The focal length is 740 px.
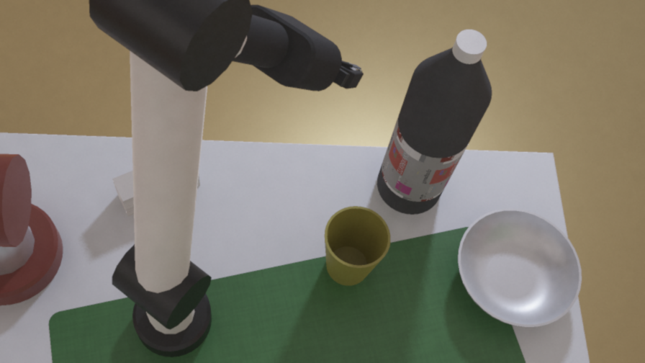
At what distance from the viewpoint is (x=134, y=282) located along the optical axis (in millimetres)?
726

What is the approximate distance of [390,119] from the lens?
6.428 ft

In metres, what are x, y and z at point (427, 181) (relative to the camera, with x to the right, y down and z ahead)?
(0.127, 0.000, 0.889)

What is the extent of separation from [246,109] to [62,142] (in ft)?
3.208

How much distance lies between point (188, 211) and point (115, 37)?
0.198 metres

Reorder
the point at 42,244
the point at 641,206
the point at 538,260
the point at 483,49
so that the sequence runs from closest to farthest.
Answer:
1. the point at 483,49
2. the point at 42,244
3. the point at 538,260
4. the point at 641,206

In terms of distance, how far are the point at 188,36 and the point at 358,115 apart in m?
1.547

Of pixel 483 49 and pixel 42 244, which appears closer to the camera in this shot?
pixel 483 49

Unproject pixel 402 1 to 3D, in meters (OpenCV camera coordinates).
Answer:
(0.234, -0.526, 2.150)

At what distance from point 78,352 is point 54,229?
14.9 cm

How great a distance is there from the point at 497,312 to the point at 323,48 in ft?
1.378

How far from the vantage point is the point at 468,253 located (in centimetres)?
94.0

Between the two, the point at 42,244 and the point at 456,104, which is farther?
the point at 42,244

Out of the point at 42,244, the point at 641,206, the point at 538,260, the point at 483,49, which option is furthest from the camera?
the point at 641,206

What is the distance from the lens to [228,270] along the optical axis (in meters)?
0.917

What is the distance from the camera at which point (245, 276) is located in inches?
36.03

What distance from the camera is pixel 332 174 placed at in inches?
39.05

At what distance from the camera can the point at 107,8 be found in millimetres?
440

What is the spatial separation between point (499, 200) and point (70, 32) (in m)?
1.423

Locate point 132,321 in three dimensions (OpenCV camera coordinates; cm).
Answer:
(-22.6, 16.6, 87.7)

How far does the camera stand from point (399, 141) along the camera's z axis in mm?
859

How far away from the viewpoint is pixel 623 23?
2189 millimetres
